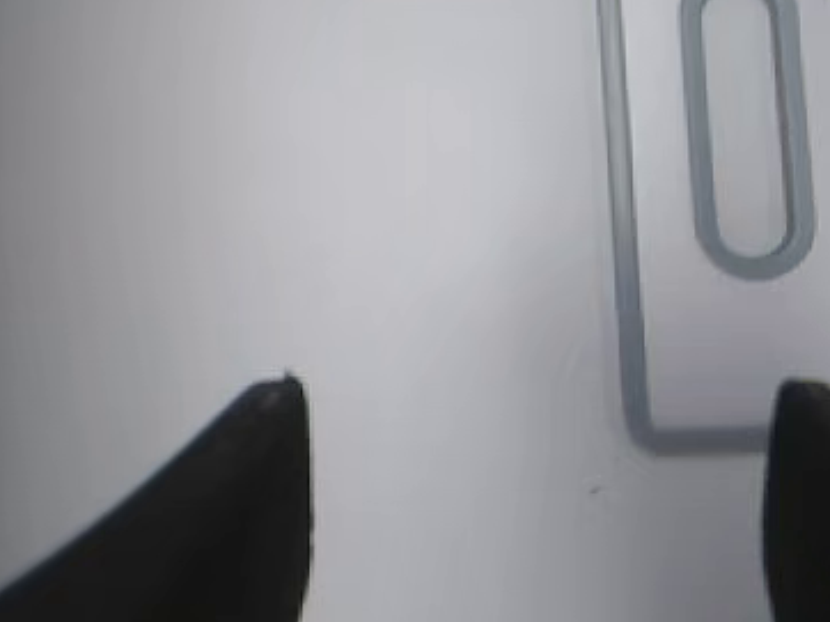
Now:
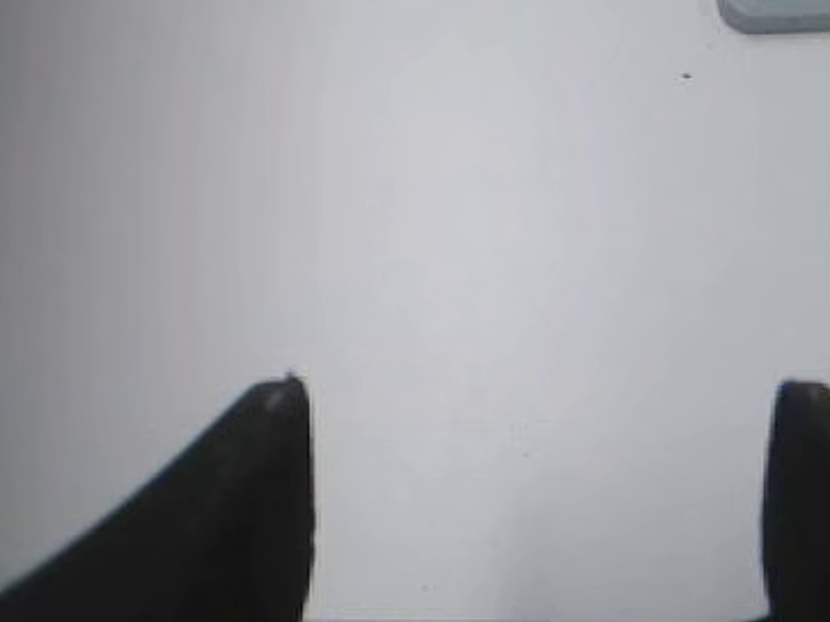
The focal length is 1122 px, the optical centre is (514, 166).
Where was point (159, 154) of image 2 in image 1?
hidden
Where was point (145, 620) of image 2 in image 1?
on the gripper
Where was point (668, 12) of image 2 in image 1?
[578, 432]
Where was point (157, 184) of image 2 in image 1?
hidden
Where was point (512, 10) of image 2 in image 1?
[432, 428]
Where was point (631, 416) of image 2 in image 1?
out of view
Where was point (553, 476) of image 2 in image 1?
out of view
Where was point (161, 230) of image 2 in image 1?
out of view
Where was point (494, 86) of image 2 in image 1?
[415, 507]
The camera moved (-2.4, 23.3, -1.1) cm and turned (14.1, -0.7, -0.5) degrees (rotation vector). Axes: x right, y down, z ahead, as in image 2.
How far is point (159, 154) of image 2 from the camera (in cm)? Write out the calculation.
Match in image 1: hidden, so can't triangulate
Depth ≈ 35.5 cm
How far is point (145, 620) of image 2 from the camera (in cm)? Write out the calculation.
Match in image 1: it moves with the camera, so can't triangulate
Depth ≈ 7.5 cm
